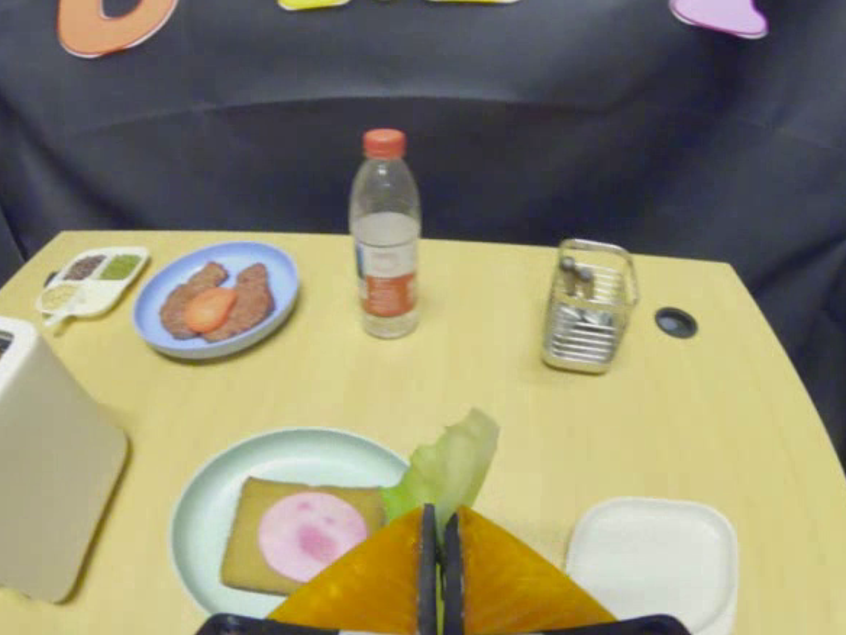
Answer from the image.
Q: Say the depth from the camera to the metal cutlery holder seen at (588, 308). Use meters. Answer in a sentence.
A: The distance between the lens and the metal cutlery holder seen at (588, 308) is 0.403 m.
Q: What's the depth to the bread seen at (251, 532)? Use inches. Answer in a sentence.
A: Seen from the camera, the bread seen at (251, 532) lies at a depth of 10.6 in.
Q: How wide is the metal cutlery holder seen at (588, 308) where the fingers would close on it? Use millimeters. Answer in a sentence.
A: From the image, the width of the metal cutlery holder seen at (588, 308) is estimated at 76 mm.
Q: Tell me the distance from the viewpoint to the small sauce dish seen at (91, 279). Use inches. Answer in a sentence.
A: The small sauce dish seen at (91, 279) appears at a camera distance of 20.4 in.
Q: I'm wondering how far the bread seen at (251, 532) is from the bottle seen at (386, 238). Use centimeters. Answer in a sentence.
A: The distance from the bottle seen at (386, 238) to the bread seen at (251, 532) is 29.2 cm.
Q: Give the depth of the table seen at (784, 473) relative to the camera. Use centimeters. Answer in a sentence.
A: The distance between the lens and the table seen at (784, 473) is 32.5 cm.
